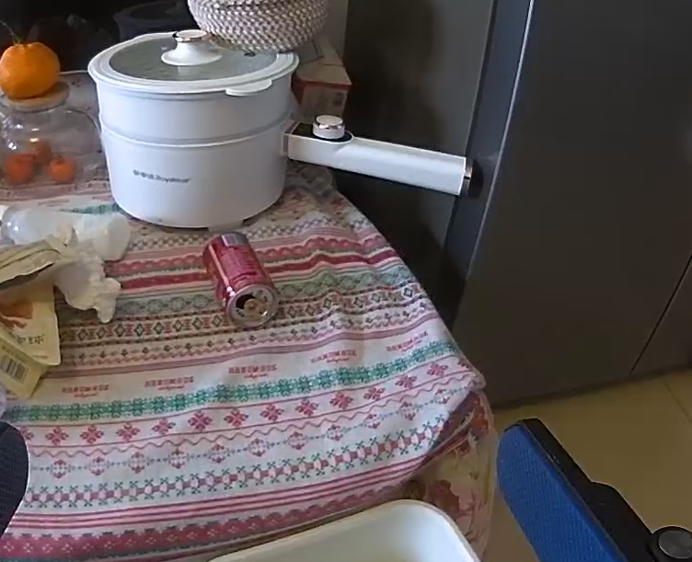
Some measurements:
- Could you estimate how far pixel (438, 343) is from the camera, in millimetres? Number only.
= 488
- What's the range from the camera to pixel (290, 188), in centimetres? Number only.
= 69.6
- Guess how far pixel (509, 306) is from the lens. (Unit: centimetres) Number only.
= 68.7
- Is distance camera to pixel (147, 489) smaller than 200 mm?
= No.
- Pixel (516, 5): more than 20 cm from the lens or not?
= Yes.
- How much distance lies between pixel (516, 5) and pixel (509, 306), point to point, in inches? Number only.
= 14.1
